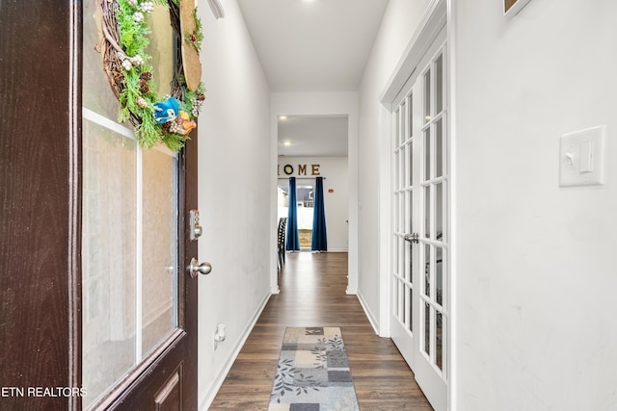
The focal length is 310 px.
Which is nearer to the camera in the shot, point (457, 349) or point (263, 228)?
point (457, 349)

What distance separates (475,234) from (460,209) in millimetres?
143

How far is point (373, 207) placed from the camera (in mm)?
3055

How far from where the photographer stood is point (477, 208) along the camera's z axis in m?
1.12

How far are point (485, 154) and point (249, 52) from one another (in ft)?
8.08

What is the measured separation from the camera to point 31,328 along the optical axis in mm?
470

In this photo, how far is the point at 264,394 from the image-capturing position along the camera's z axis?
6.15 feet

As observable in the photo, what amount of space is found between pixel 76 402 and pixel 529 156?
3.78 feet

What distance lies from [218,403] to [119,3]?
191cm

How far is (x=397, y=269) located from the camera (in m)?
2.58

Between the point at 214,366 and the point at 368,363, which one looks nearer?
the point at 214,366

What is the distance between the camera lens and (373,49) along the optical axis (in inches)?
122

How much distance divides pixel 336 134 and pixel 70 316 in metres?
6.07

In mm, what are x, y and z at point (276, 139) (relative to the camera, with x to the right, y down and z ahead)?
(-437, -899, 4238)

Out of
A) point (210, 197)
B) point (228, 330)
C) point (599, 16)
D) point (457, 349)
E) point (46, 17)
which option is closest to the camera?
point (46, 17)

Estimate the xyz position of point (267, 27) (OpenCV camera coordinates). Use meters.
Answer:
(-0.36, -1.59, 2.79)

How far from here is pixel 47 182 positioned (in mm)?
500

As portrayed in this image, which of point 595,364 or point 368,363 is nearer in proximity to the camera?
point 595,364

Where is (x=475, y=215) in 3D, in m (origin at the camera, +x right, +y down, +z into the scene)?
(0.60, 0.03, 1.13)

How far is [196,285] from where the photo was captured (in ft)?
3.77

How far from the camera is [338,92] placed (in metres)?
4.23

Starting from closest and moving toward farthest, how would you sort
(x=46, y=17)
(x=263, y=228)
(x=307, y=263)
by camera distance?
(x=46, y=17) < (x=263, y=228) < (x=307, y=263)

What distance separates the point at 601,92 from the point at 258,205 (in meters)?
2.96
